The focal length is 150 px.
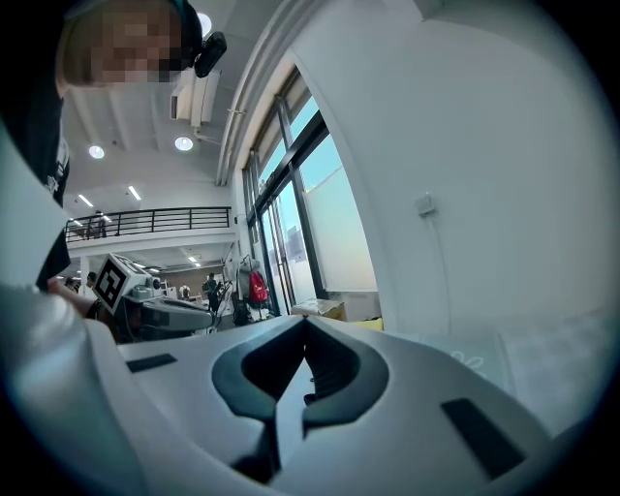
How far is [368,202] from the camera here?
0.813 meters

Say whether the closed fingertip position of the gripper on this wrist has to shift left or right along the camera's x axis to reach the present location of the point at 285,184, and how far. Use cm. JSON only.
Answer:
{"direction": "left", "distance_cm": 37.9}

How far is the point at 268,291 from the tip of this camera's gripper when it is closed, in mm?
3164

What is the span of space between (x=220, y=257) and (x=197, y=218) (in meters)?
1.811

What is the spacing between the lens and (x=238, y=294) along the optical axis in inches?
118.55

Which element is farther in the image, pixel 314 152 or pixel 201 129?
pixel 201 129

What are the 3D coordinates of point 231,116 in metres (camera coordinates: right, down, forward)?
(-1.862, -3.068, 2.579)

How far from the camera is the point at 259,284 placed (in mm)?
2709

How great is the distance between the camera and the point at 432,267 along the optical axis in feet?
1.881

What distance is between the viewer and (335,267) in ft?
5.160

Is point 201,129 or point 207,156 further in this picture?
point 207,156

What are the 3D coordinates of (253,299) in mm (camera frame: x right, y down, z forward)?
(-1077, 1057, 2638)

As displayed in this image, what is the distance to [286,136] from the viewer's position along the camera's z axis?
203.4cm

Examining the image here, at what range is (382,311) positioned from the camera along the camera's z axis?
78.1cm

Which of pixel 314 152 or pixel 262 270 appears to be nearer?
pixel 314 152

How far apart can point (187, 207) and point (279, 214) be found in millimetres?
3979

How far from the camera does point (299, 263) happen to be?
6.877 ft

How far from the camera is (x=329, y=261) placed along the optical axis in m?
1.636

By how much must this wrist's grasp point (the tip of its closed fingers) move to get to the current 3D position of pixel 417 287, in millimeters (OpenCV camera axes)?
(557, 162, 529)

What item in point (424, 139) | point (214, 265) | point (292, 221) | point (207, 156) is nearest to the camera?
point (424, 139)

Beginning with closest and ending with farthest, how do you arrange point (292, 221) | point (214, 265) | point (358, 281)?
point (358, 281) < point (292, 221) < point (214, 265)

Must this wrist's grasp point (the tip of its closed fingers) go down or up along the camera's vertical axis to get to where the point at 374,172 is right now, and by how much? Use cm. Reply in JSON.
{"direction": "up", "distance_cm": 47.7}

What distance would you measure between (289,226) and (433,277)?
6.437 feet

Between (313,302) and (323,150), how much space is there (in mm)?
1718

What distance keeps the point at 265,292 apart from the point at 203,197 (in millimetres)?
4286

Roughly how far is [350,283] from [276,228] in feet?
5.379

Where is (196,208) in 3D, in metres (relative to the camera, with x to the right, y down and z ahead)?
(-3.856, -1.244, 4.216)
